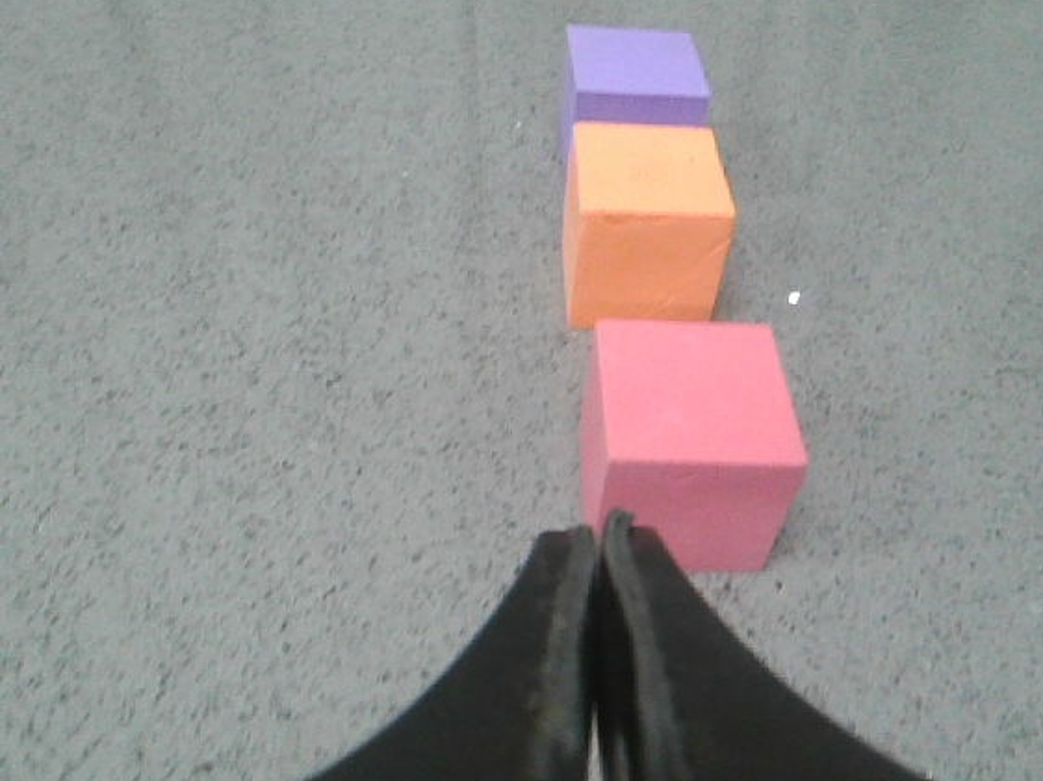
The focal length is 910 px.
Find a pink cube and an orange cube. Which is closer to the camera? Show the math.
Pink cube: pixel (691, 429), depth ≈ 27.2 cm
Orange cube: pixel (650, 204), depth ≈ 34.5 cm
Comparison: 27.2 < 34.5
Answer: pink cube
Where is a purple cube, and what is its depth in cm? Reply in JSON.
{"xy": [624, 75], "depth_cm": 41.4}
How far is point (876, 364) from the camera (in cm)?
38.6
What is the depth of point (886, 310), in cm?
41.0
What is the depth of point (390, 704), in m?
0.266
